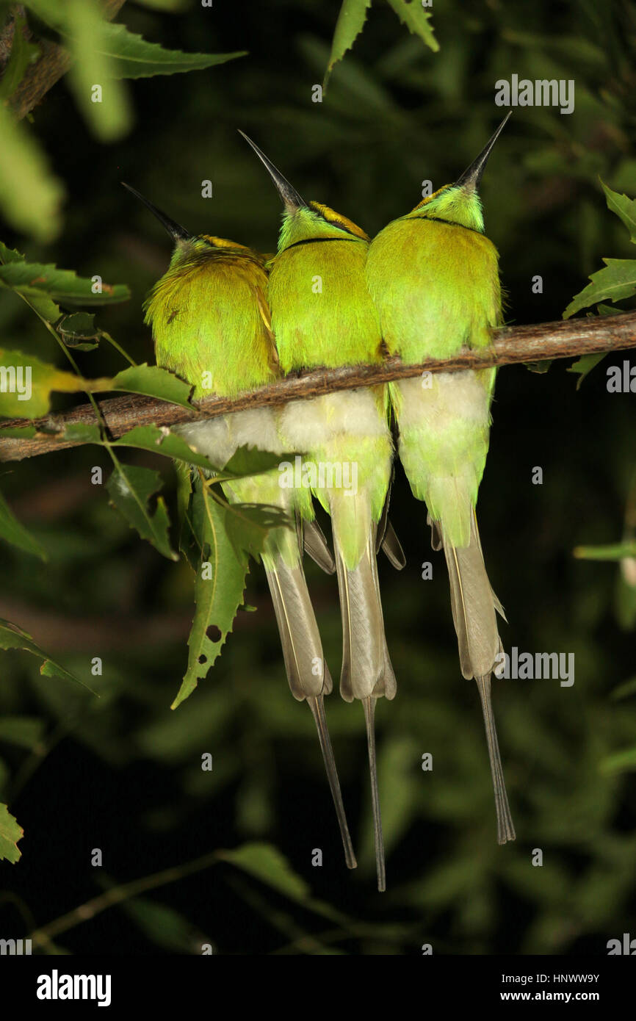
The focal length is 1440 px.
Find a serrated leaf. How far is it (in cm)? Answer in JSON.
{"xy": [211, 589], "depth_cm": 42.2}
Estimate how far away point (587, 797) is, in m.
0.618
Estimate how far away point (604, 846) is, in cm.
61.6
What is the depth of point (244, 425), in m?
0.495
